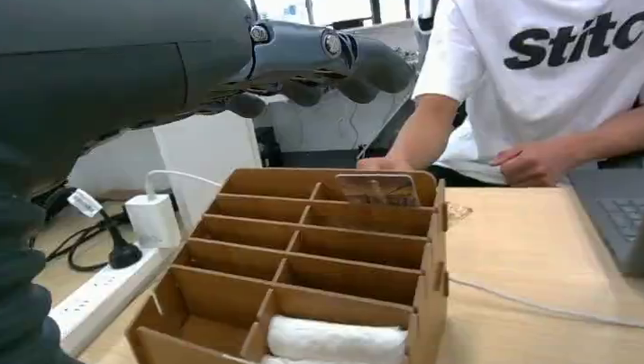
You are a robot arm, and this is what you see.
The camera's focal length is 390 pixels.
How far off is the box located at (310, 268) from whoever took this picture in cm?
27.3
Please determine whether the spot at pixel (210, 308) is closer to the camera than the spot at pixel (532, 97). (Y/N)
Y
Which has the lower depth value, the brownish card located at (378, 188) or the spot at pixel (345, 331)?
spot at pixel (345, 331)
What depth does the camera see the spot at pixel (187, 298) at in cm?
31.2
When you look at this photo, can you tell me which of the two, the spot at pixel (316, 229) or the spot at pixel (343, 305), is positioned farther away from the camera that took it?
spot at pixel (316, 229)
What's the z-distance of the spot at pixel (547, 40) from the camera in cm?
67.9
